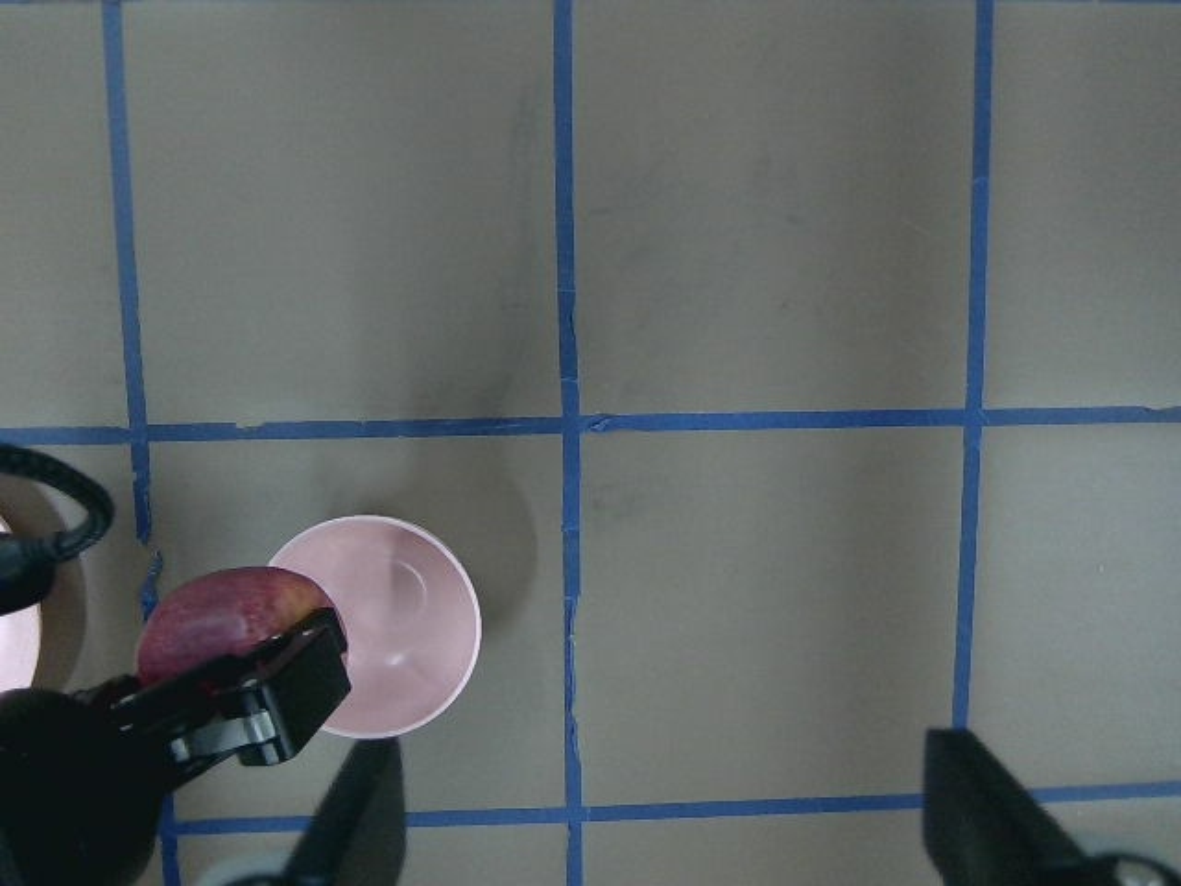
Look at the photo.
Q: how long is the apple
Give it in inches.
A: Around 2.7 in
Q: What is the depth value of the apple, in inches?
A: Around 12.1 in
